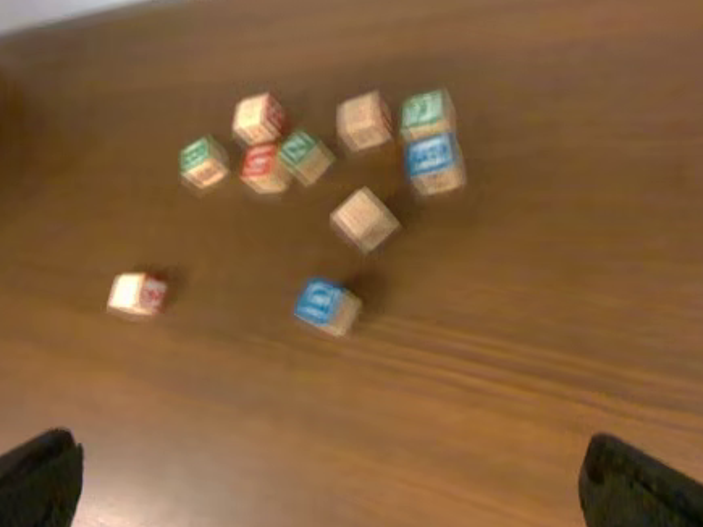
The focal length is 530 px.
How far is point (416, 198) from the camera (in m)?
0.41
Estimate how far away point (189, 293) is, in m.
0.48
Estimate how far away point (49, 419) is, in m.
0.50
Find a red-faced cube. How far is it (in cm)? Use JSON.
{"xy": [259, 122], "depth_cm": 47.6}
